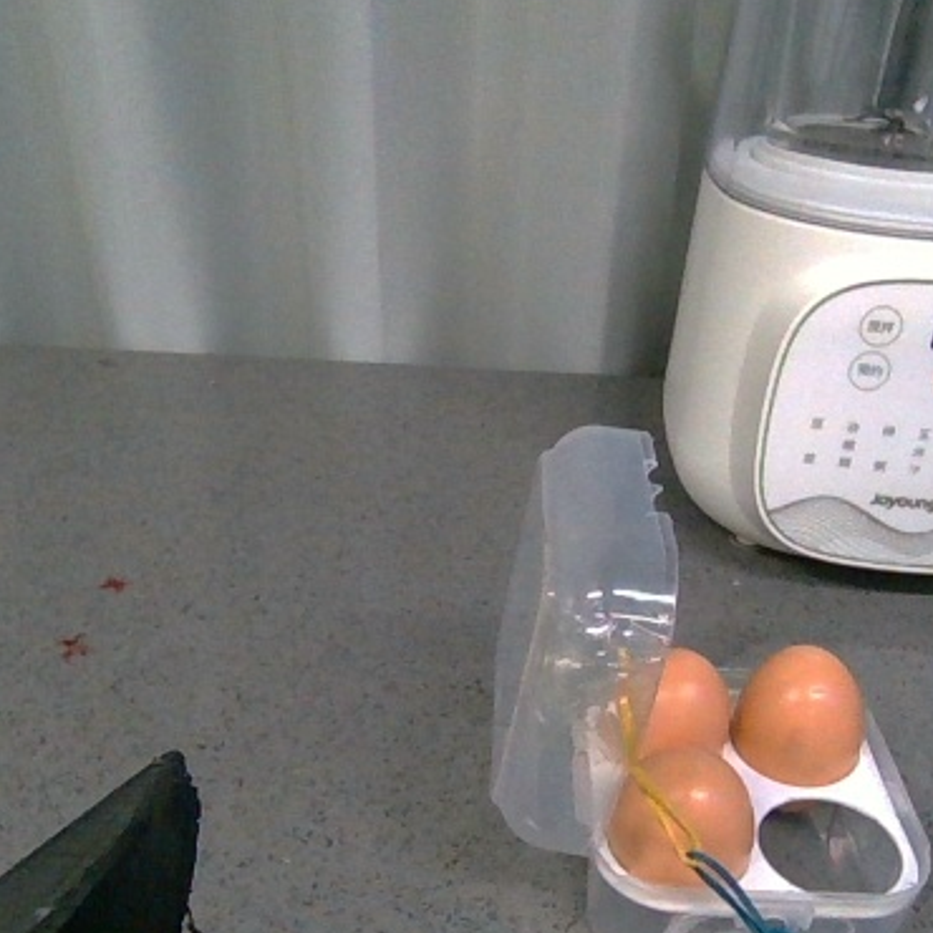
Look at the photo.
the box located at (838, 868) left-right relation to gripper - right
forward distance from the fingertips along the tool axis to the box - 133 mm
gripper tip distance to the egg located at (800, 714) - 222 mm
Wrist-cam up/down from the gripper's centerline toward the box - down
